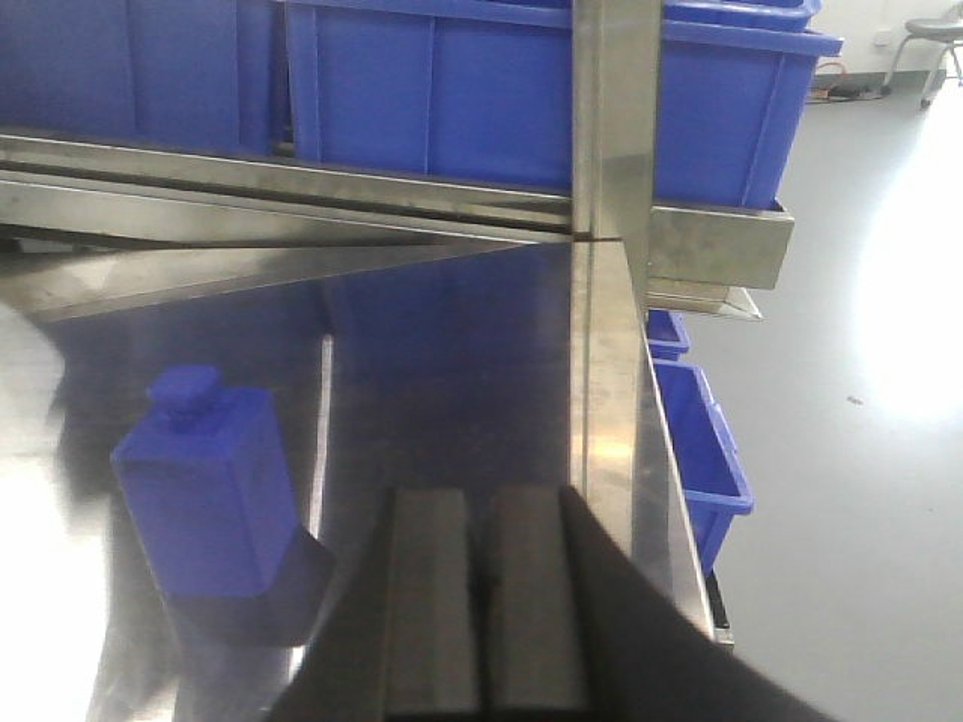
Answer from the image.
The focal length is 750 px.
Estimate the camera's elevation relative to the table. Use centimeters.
23.1 cm
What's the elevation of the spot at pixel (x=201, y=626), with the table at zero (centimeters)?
0.0 cm
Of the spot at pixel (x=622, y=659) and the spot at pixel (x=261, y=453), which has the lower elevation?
The spot at pixel (x=261, y=453)
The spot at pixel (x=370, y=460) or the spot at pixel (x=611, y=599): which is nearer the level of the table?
The spot at pixel (x=370, y=460)
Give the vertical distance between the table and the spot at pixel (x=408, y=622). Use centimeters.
16.4 cm
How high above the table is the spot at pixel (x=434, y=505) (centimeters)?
16.2 cm
